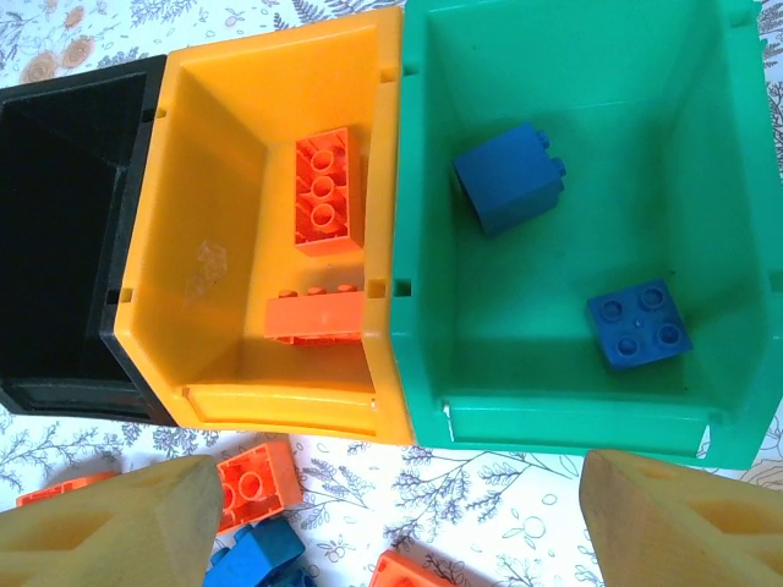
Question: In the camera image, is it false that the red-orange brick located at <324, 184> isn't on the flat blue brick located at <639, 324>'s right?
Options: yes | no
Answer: no

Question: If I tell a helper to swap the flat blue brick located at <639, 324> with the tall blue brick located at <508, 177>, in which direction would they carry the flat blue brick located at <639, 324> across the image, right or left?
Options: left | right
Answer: left

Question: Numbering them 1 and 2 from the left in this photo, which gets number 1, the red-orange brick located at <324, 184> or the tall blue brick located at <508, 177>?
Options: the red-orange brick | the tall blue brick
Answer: the red-orange brick

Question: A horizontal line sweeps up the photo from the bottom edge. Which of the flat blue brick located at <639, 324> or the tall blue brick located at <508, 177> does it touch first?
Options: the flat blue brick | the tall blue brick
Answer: the flat blue brick

